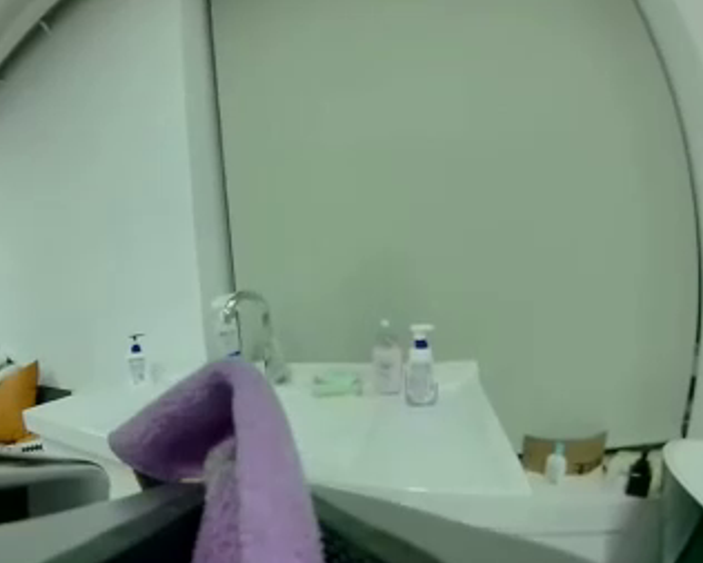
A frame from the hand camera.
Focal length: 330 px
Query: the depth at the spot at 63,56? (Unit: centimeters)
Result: 112.3 cm
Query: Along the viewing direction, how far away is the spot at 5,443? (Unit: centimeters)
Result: 88.7 cm
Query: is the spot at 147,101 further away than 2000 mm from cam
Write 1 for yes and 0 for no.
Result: 0
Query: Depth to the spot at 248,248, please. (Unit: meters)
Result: 1.119 m
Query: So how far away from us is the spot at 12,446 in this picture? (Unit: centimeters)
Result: 88.0 cm
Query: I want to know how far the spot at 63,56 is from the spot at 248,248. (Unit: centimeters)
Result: 146.5 cm
